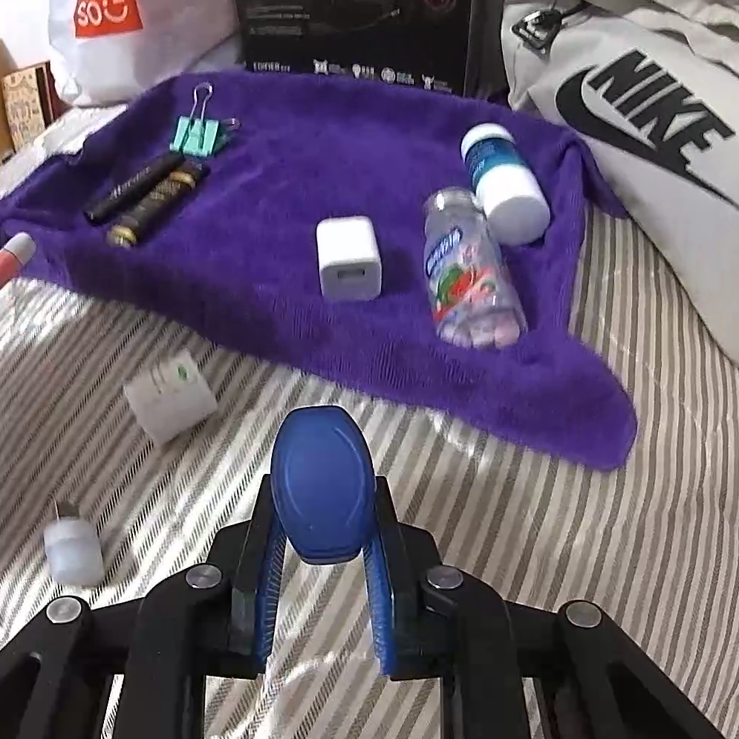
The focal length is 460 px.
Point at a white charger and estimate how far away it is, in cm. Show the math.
Position in the image: (349, 258)
Edge pixels: (317, 262), (380, 256)
Apparent size = sqrt((380 - 317)^2 + (262 - 256)^2) = 63 px
Real size ≈ 2.7 cm
Distance = focal length * real size / apparent size = 460 * 2.7 / 63 = 19.7 cm
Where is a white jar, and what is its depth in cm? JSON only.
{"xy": [171, 396], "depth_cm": 16.9}
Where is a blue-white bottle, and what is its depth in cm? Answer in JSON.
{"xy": [501, 180], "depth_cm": 20.6}
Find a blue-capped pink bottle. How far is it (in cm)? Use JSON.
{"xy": [323, 485], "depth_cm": 10.0}
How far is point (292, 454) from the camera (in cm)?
10.4
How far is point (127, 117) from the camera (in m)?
0.295
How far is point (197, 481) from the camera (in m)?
0.176
